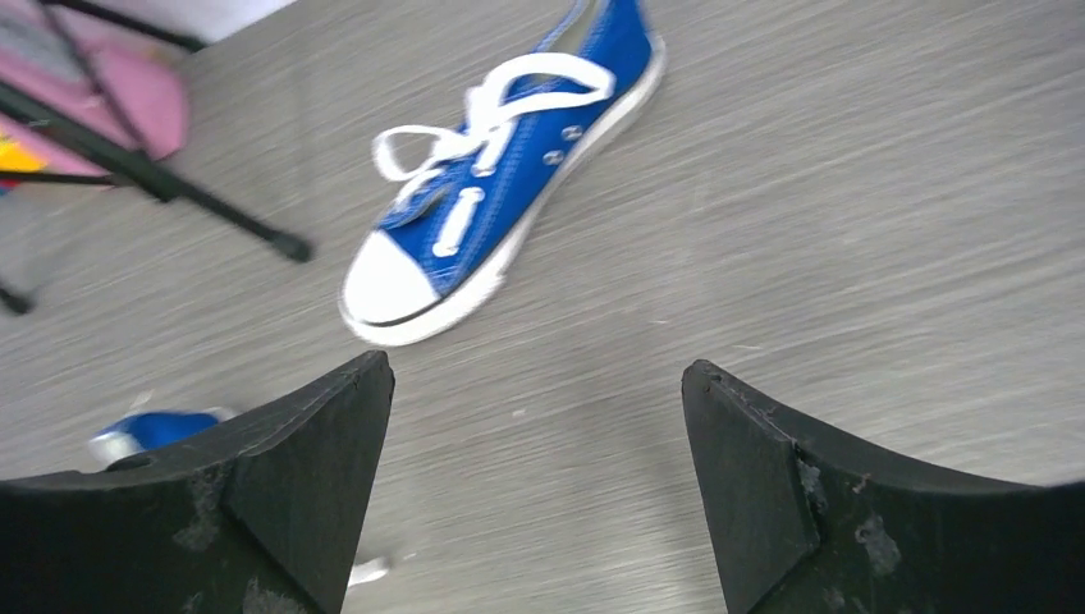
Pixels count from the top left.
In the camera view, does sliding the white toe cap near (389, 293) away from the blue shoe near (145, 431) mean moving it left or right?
Right
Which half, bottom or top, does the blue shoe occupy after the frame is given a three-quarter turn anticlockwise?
Top
